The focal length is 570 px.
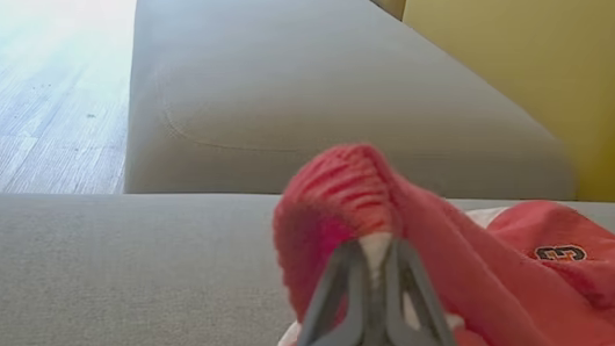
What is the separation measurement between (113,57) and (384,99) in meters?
1.340

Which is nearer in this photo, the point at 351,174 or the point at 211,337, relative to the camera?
the point at 351,174

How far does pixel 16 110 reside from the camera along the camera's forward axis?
141.9 cm

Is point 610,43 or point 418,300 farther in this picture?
point 610,43

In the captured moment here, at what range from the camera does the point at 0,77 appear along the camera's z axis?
1.587 metres

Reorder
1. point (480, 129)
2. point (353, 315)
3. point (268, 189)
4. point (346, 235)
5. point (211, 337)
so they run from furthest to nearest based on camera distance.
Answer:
point (480, 129), point (268, 189), point (211, 337), point (346, 235), point (353, 315)

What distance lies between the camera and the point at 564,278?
30.7 centimetres

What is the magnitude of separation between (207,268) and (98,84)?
1413mm

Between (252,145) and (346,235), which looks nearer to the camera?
(346,235)

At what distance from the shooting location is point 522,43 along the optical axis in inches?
39.61

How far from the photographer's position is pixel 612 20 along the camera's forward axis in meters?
0.772

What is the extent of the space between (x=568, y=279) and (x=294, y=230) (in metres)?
0.251

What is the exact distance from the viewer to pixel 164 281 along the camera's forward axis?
0.333m

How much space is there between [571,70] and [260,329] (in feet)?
2.422

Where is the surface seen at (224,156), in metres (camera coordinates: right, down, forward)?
(-0.088, -0.017, 0.632)

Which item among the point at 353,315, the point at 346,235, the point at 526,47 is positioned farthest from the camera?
the point at 526,47

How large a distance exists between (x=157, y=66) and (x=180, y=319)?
57.1 centimetres

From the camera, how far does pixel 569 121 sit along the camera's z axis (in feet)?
2.749

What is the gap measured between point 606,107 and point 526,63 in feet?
0.799

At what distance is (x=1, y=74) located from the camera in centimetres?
160.1

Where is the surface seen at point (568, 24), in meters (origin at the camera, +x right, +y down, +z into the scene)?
(0.414, -0.237, 0.876)

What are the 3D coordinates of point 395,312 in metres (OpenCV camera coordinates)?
(0.013, 0.020, 0.081)

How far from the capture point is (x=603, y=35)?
2.583 feet
